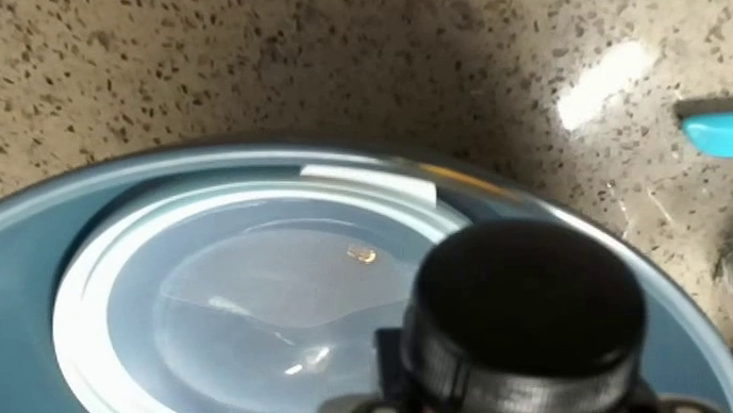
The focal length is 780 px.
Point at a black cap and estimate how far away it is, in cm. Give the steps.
Pixel: (523, 320)
Endpoints: (407, 313), (639, 353)
Apparent size = sqrt((639 - 407)^2 + (353 - 313)^2) = 235 px
Actual size ≈ 3.9 cm
Depth = focal length * actual size / apparent size = 780 * 3.9 / 235 = 12.9 cm
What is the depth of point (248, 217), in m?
0.291
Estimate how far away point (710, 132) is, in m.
0.293
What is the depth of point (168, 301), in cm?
31.7
